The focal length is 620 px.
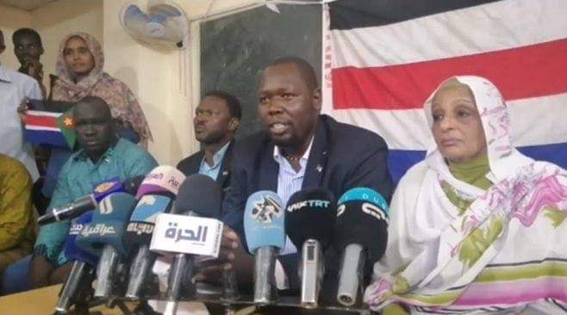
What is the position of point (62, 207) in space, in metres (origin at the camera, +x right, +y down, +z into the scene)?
(-0.54, 0.12, 1.51)

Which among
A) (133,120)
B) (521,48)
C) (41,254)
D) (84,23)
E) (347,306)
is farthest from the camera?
(84,23)

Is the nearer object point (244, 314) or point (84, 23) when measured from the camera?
point (244, 314)

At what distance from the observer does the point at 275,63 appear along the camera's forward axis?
5.53 ft

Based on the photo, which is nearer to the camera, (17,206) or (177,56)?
(17,206)

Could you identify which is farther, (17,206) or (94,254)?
(17,206)

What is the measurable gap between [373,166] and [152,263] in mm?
588

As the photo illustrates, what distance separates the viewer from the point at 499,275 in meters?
1.48

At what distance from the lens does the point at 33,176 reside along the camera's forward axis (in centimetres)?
314

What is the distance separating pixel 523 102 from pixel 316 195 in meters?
1.14

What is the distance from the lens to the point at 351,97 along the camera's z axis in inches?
101

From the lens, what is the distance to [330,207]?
3.84 feet

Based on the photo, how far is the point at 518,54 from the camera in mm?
2064

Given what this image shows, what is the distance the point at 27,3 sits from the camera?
4359mm

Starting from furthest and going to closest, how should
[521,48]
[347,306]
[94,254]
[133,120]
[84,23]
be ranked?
[84,23], [133,120], [521,48], [94,254], [347,306]

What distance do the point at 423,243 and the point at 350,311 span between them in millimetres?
482

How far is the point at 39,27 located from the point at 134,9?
1471mm

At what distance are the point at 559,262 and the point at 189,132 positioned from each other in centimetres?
233

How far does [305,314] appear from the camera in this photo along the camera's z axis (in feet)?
4.56

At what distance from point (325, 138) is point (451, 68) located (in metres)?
0.81

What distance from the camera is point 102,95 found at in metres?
3.05

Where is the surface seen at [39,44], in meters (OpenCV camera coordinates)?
(-1.37, -0.64, 3.48)

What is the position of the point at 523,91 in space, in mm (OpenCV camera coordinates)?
(787, -216, 2039)
